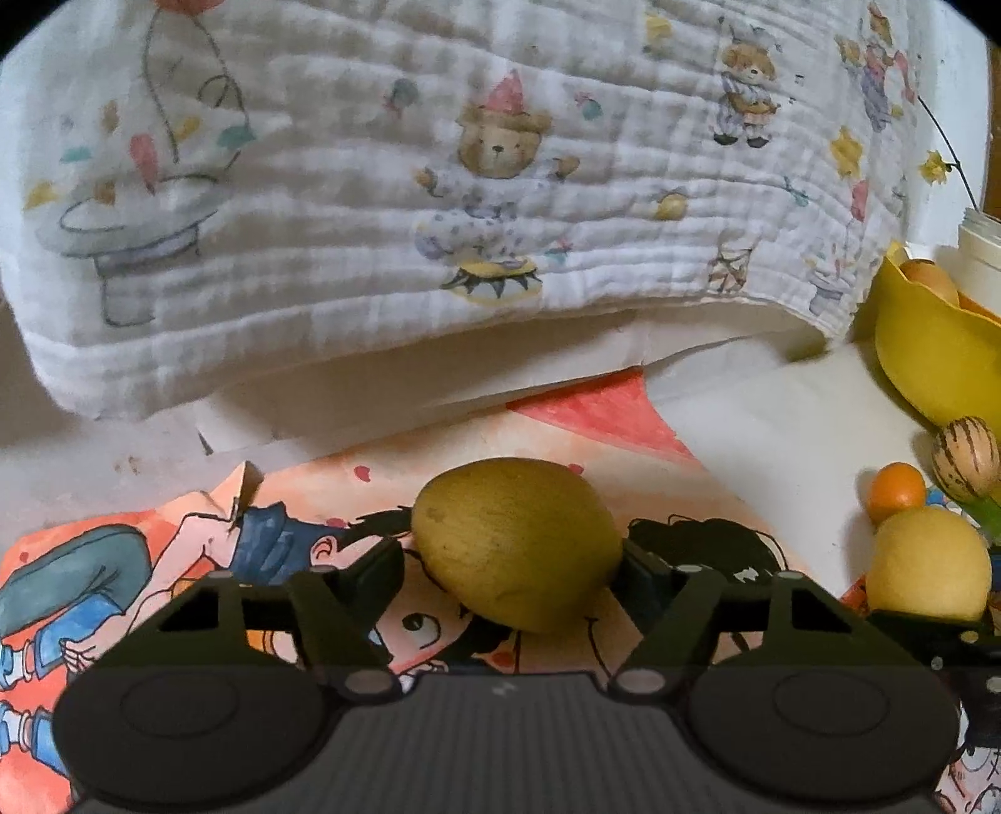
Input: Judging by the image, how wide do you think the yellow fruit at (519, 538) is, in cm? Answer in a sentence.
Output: The real-world width of the yellow fruit at (519, 538) is close to 6.1 cm.
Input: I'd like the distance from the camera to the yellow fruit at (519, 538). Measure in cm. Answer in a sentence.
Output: The yellow fruit at (519, 538) has a depth from the camera of 12.4 cm.
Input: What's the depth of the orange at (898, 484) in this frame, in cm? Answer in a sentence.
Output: The estimated depth of the orange at (898, 484) from the camera is 16.3 cm.
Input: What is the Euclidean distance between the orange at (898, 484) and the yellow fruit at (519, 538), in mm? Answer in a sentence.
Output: The estimated distance from the yellow fruit at (519, 538) to the orange at (898, 484) is 191 mm.
